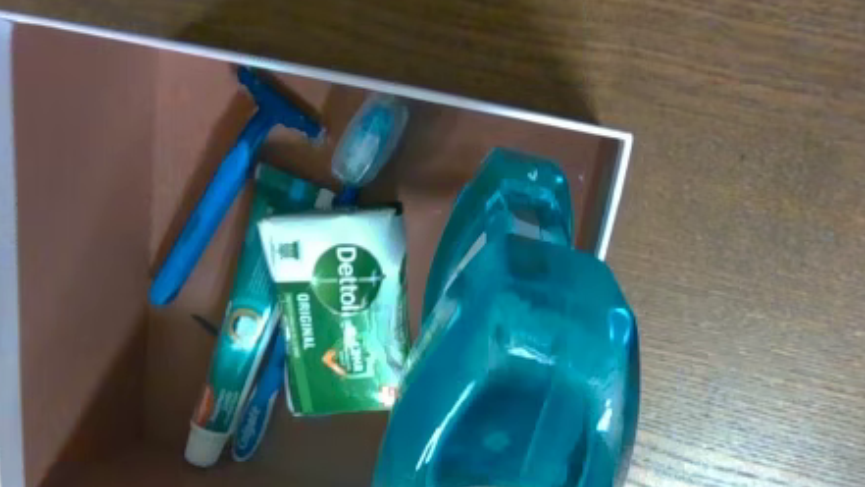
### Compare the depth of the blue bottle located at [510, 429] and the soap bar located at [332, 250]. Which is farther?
That's the soap bar.

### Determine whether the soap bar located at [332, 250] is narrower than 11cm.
Yes

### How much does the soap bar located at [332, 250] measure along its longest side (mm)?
around 84mm

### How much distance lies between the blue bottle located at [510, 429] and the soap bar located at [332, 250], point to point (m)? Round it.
It's about 0.18m.

